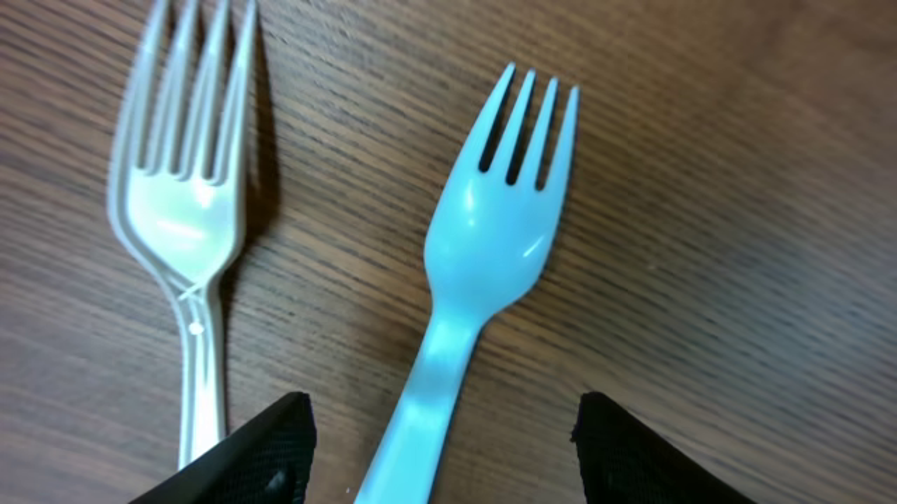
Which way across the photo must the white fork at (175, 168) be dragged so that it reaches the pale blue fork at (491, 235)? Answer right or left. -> right
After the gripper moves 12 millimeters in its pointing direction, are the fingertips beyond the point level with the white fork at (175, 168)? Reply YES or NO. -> NO.
